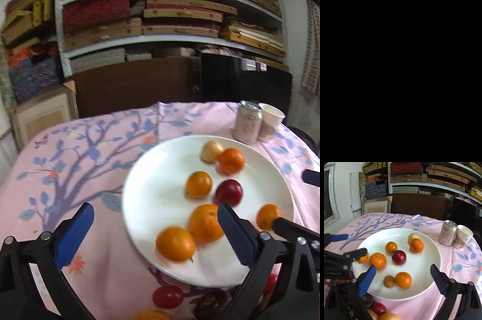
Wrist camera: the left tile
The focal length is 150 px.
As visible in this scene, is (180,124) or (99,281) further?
(180,124)

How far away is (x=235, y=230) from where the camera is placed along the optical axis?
8.0 cm

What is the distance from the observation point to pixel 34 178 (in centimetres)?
25.6

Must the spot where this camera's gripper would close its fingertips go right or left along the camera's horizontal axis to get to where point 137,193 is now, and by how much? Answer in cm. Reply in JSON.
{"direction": "left", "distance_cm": 2.6}

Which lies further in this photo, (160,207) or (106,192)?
(106,192)

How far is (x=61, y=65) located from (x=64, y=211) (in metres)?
1.14

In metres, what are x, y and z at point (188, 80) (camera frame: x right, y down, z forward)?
(0.200, -0.557, 0.942)

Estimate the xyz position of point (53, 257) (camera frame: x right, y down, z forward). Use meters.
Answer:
(-0.052, 0.048, 0.049)

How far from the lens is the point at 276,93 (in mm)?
920

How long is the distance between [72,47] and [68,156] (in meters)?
0.91

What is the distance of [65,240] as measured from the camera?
0.06m

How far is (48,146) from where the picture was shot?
35.1 cm

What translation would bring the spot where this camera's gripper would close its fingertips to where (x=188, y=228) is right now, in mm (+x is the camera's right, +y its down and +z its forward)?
(36, 39, 24)

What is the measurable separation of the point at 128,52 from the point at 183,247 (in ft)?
3.86

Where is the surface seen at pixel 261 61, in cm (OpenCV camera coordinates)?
(82.4, -79.3, 82.0)

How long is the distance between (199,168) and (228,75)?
0.94 meters

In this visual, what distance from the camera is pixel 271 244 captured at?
5.6 cm

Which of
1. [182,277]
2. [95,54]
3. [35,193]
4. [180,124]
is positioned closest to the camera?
[182,277]

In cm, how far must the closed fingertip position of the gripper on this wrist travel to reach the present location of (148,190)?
9.1

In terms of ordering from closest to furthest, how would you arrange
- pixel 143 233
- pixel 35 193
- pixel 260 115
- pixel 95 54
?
pixel 143 233, pixel 35 193, pixel 260 115, pixel 95 54

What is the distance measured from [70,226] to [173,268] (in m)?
0.11

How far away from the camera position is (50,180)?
0.837 ft

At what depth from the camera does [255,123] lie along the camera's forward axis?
282 millimetres

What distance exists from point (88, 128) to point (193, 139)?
0.964 feet

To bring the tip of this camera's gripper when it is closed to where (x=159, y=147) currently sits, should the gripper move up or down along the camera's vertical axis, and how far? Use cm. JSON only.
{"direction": "up", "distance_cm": 5.8}

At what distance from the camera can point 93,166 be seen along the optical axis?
28.3 cm

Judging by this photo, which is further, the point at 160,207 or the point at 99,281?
the point at 160,207
